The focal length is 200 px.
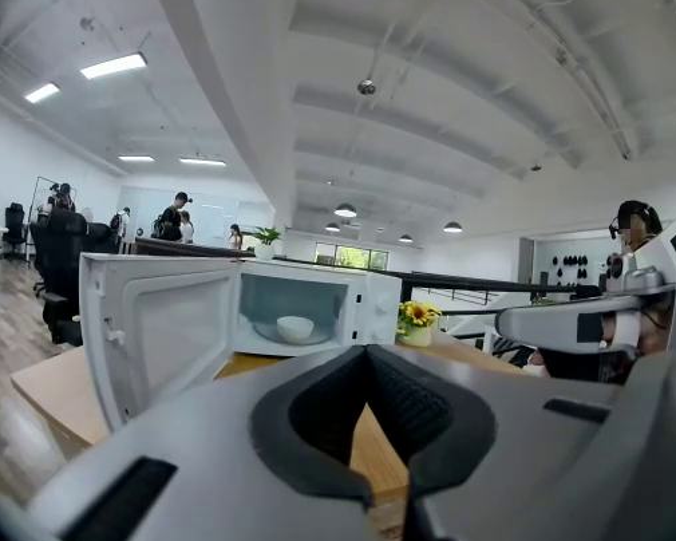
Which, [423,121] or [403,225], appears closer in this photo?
[423,121]

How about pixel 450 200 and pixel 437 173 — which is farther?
pixel 450 200

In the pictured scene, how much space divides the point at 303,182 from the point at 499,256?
608.0 centimetres

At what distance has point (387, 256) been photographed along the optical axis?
6.022 meters

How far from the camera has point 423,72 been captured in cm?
180.4

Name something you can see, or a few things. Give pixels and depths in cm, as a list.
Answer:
- bowl (295, 328): 53.4 cm

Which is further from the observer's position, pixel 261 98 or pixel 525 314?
pixel 261 98

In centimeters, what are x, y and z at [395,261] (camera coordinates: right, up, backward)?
(175.4, 25.3, -598.9)

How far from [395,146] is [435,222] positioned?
10.330ft

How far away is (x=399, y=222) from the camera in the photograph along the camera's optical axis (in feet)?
19.976

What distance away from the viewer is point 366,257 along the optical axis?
6.038 metres

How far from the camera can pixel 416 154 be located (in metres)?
3.793

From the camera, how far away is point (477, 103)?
2037 millimetres

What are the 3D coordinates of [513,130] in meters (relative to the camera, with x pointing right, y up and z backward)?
(3.075, 2.461, -2.278)

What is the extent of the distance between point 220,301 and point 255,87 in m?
2.262

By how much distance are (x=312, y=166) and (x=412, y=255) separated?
3909 mm

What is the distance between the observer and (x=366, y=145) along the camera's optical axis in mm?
3819

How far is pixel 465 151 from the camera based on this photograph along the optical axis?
3.201 m
